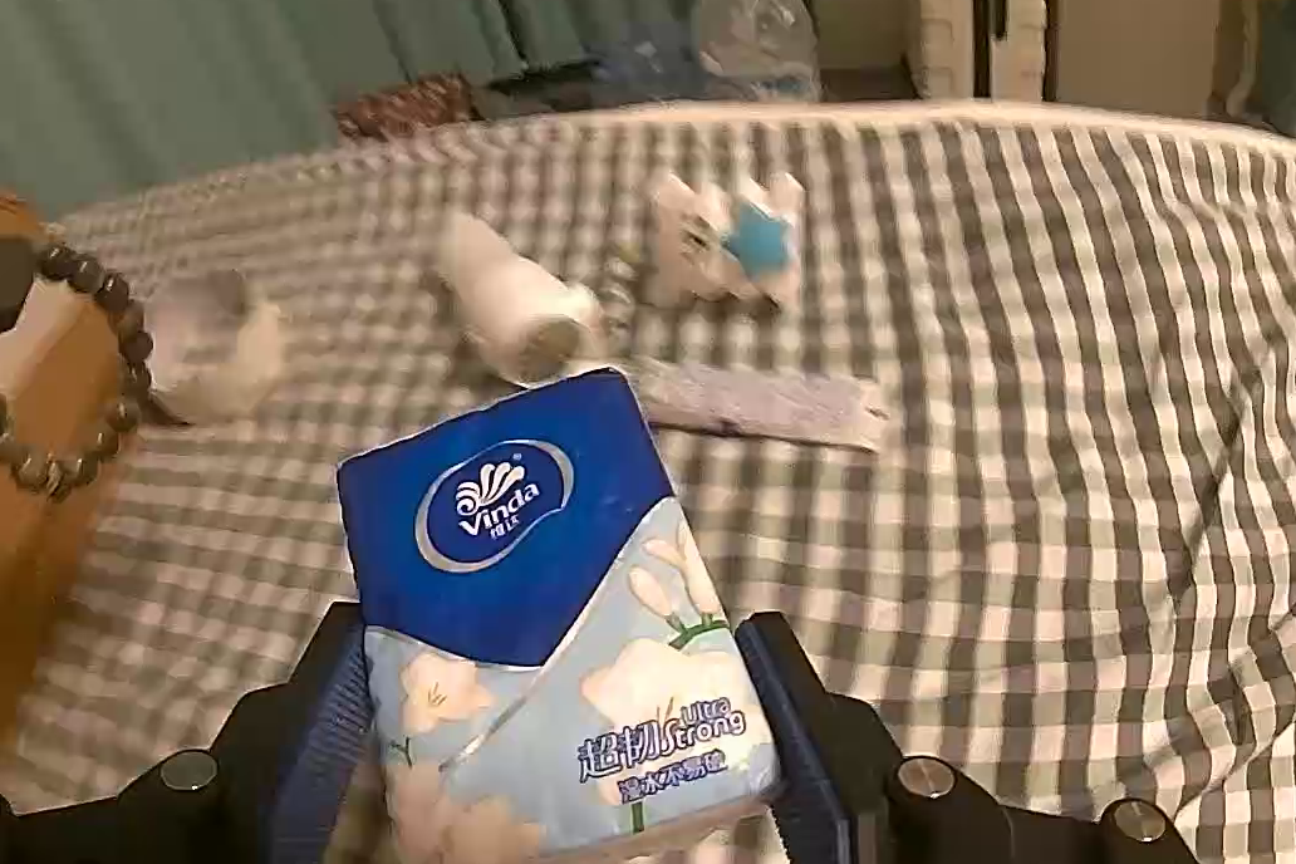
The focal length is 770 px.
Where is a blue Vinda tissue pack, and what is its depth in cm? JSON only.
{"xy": [569, 716], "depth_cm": 8.7}
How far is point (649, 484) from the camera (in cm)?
10.2
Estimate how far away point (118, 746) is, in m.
0.23
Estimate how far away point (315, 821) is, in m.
0.08
